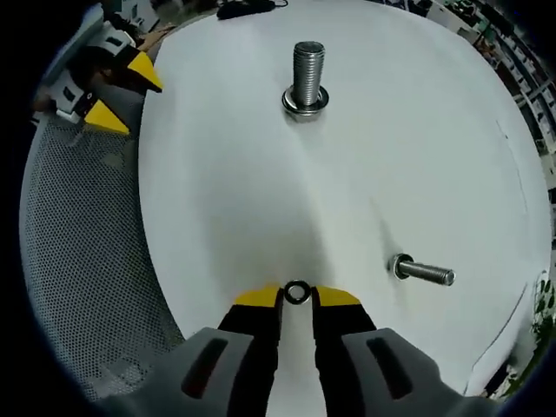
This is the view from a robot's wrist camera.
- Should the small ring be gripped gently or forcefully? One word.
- Gently
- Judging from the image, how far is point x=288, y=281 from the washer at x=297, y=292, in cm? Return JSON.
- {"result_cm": 1.0}
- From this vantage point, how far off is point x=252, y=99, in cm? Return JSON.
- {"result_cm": 15.0}
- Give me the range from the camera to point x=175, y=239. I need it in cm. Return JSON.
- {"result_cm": 13.2}
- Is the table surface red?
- No, the table surface is white.
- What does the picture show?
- A gripper with yellow fingertips holds a small dark ring over a white table with two metal bolts on it.
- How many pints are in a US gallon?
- Eight pints
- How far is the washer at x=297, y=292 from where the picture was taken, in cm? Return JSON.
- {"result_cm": 12.4}
